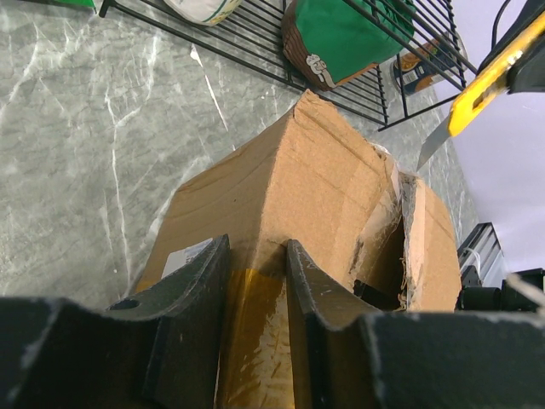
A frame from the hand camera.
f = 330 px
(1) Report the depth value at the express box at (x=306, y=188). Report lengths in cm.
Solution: 16.1 cm or so.
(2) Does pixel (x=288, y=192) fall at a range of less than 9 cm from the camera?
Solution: No.
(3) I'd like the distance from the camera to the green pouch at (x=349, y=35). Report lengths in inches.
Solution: Looks like 14.3 in.
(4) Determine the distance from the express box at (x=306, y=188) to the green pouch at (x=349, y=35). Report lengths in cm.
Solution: Roughly 27.8 cm in a straight line.
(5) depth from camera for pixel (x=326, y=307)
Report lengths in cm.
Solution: Roughly 7.7 cm from the viewpoint.
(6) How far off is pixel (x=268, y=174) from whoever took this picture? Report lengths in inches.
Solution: Around 6.0 in.
